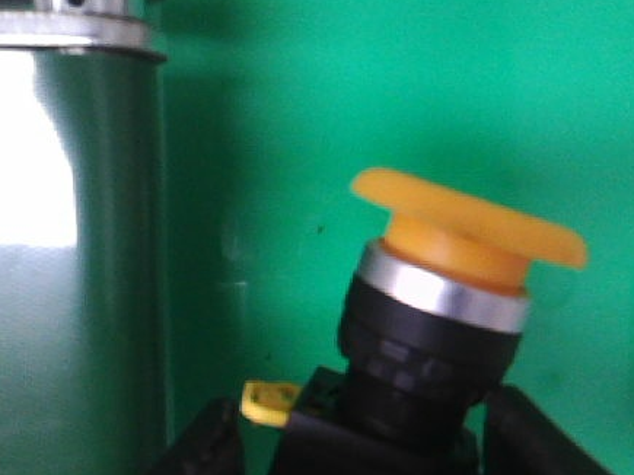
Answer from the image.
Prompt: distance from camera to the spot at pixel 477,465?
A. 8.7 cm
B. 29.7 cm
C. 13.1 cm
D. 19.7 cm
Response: A

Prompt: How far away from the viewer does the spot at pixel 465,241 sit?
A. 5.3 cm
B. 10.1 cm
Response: B

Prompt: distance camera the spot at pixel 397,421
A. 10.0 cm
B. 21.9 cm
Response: A

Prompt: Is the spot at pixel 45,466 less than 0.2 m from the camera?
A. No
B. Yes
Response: B

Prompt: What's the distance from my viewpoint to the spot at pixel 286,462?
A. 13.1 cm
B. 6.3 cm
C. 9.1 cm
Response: C

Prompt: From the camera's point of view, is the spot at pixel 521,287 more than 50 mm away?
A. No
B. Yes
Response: B

